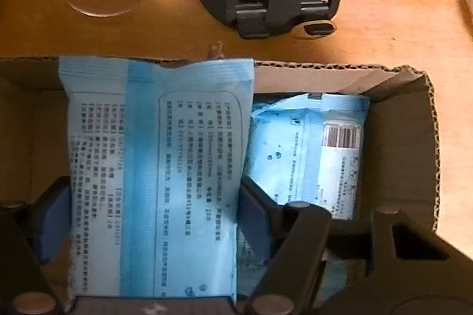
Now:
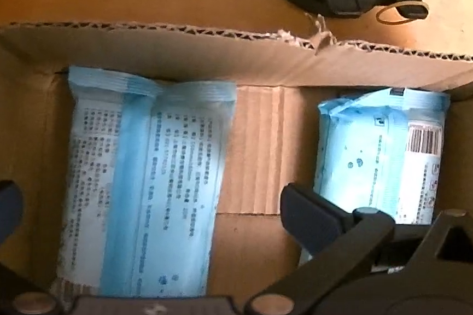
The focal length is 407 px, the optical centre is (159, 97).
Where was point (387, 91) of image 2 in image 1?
[305, 95]
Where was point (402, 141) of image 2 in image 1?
[318, 137]
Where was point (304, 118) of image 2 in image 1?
hidden
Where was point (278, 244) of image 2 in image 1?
hidden
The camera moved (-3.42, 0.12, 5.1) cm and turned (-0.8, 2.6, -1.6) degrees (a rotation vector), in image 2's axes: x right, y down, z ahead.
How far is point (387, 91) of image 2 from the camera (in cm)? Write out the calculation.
In image 1: (305, 95)
Lens distortion: too large to triangulate
Estimated depth ≈ 15.8 cm
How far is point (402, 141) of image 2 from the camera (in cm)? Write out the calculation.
In image 1: (318, 137)
Lens distortion: too large to triangulate
Estimated depth ≈ 15.8 cm
